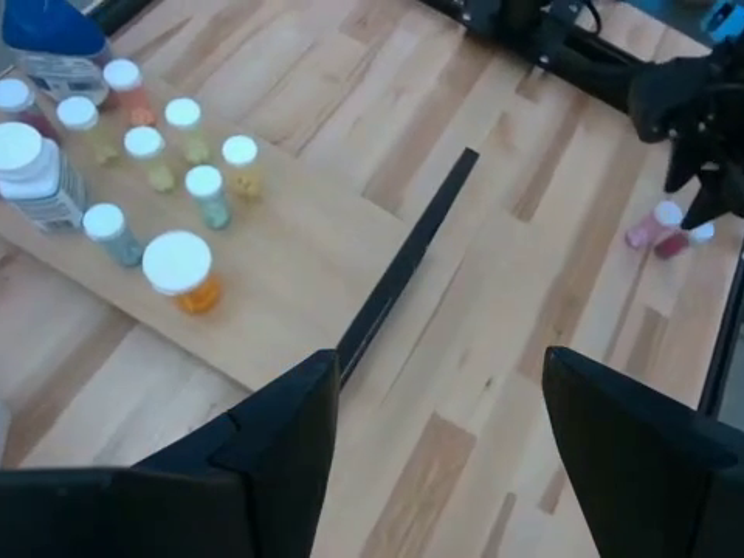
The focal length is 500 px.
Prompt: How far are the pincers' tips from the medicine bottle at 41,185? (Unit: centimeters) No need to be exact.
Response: 37

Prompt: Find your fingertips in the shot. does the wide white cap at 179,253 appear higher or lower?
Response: higher

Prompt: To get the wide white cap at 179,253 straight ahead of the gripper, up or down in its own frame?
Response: down

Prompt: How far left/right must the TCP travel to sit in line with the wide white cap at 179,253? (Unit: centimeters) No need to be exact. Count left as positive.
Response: 16

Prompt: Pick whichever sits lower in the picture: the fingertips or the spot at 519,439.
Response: the spot at 519,439

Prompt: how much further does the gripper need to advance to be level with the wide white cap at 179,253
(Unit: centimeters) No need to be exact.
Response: 24

